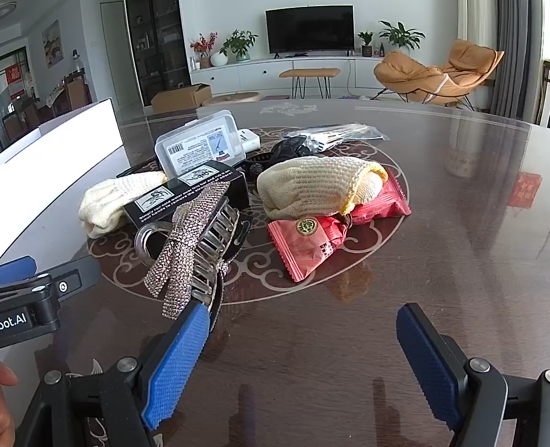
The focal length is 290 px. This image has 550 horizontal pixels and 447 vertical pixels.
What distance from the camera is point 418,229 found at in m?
0.209

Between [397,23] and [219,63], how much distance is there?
1.902 metres

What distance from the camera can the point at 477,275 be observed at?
163 millimetres

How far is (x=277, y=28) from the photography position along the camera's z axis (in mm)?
2455

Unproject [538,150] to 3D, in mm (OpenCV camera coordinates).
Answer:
(439, -129, 316)

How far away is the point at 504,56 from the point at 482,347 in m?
2.712

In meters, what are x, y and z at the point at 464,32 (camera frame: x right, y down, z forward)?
(1.649, -1.758, 1.727)

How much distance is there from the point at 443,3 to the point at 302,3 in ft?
4.619

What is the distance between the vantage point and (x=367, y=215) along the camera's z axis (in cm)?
20.5

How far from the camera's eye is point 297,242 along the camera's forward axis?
187mm

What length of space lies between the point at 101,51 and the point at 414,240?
5.210m

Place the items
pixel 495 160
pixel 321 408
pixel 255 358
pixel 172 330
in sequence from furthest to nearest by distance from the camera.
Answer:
pixel 495 160 → pixel 255 358 → pixel 321 408 → pixel 172 330

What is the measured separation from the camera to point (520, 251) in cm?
17.0

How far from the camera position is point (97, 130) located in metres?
0.433

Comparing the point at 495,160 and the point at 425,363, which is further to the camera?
the point at 495,160

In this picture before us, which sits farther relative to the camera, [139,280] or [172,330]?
[139,280]

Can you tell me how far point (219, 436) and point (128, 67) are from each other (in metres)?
5.157

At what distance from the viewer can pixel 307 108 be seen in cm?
51.1

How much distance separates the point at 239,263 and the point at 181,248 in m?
0.062

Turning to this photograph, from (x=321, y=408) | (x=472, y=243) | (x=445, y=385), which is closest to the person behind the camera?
(x=445, y=385)

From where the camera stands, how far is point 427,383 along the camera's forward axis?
72 millimetres

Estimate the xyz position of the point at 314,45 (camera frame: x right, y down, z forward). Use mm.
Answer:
(358, -1803, 2474)

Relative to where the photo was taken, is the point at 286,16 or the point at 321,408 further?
the point at 286,16
